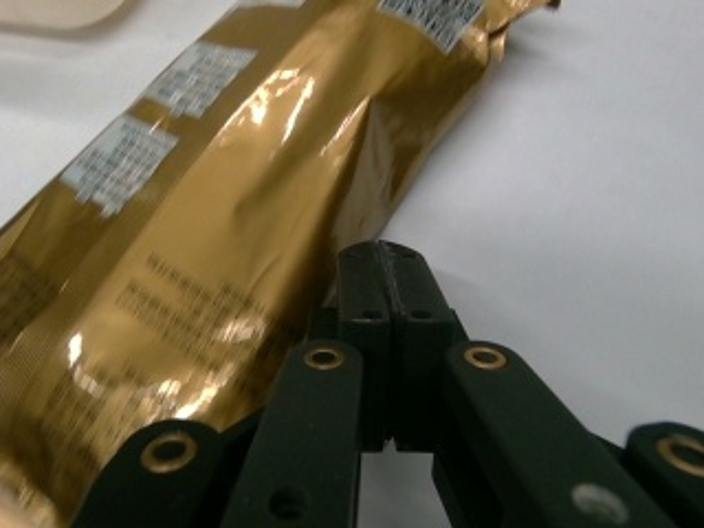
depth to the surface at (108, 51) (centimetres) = 17.3
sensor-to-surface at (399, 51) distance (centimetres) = 11.8
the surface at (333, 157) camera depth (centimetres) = 11.2
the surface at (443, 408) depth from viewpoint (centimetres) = 7.7
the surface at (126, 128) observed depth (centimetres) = 12.0
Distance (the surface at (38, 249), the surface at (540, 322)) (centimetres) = 12.1
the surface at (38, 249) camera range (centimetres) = 11.1
